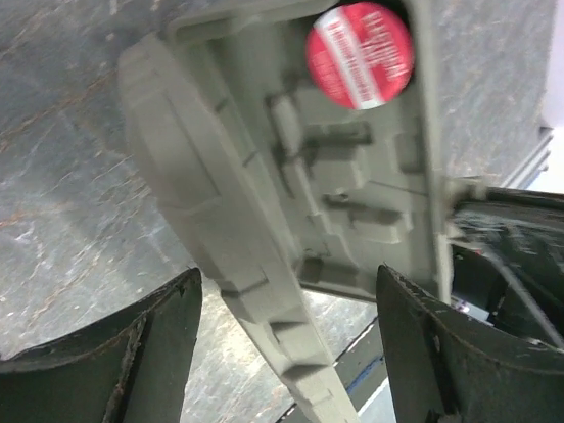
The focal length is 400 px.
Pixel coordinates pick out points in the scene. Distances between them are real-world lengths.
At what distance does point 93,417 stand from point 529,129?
0.651 meters

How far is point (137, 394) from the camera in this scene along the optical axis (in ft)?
0.282

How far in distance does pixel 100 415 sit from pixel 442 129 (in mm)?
407

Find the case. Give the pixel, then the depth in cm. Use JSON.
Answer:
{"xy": [267, 234], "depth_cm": 11.1}

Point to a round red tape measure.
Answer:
[359, 55]

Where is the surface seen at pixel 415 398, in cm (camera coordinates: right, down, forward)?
(3.4, 4.8, 9.8)

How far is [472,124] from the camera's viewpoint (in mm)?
445

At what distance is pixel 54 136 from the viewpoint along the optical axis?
182mm

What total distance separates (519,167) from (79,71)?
0.603 m

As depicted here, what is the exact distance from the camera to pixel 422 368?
3.66 inches

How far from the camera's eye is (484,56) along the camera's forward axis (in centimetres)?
41.4

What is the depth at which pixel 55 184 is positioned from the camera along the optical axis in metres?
0.188

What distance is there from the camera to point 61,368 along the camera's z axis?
0.195ft

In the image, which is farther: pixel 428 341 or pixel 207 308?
pixel 207 308

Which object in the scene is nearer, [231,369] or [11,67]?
[11,67]

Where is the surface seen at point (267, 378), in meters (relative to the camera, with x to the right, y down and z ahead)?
(-0.013, 0.145, 0.342)

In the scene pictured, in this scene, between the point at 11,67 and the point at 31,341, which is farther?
the point at 31,341

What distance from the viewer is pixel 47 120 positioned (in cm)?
17.8

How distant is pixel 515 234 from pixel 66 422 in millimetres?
169
